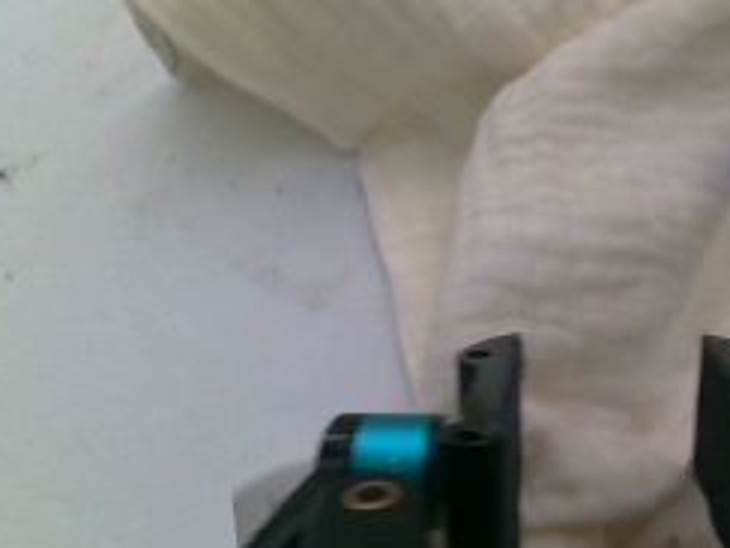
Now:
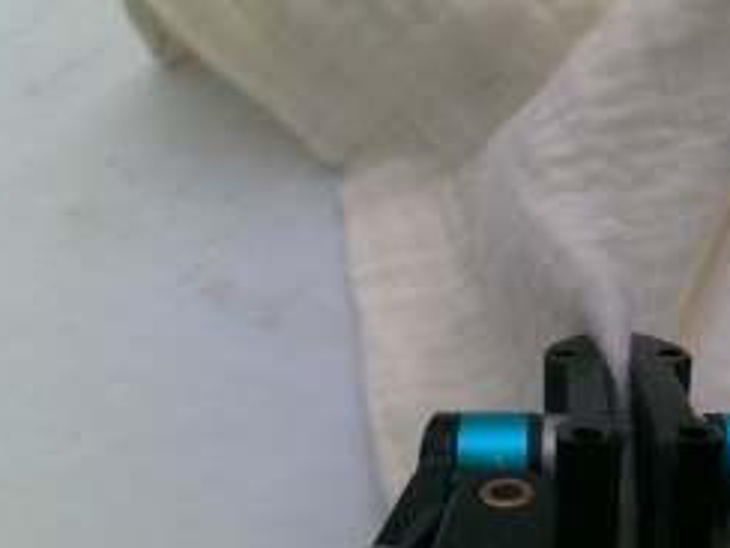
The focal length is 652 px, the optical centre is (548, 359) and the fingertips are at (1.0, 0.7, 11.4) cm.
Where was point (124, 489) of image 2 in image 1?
[189, 454]
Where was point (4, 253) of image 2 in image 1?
[80, 242]
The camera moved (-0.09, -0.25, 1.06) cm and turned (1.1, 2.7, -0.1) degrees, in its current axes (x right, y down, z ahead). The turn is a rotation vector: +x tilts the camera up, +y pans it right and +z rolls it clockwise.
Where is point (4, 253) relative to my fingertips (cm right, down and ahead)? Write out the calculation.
Same point in image 1: (80, 242)
Lens distortion: small
Without the rotation = (80, 242) rotated by (-1.1, -2.7, 0.1) degrees = (34, 250)
Parallax in x = 34 − 4 = 30 px
Pixels from centre = 34 − 548 = -514 px
Depth = (focal length × move right − pixels from centre × move ahead) / parallax = (652 × (-0.09) − (-514) × 1.06) / 30 = (-58.68 − (-544.84)) / 30 = 486.16 / 30 = 16.2 cm
Right of the camera ≈ -13.7 cm
Down from the camera ≈ -2.7 cm
Offset = (right, down, depth) − fingertips = (-13.7, -2.7, 16.2) − (1.0, 0.7, 11.4) = (-14.7, -3.4, 4.8) cm
If I closed now, would that point be between the fingertips? no
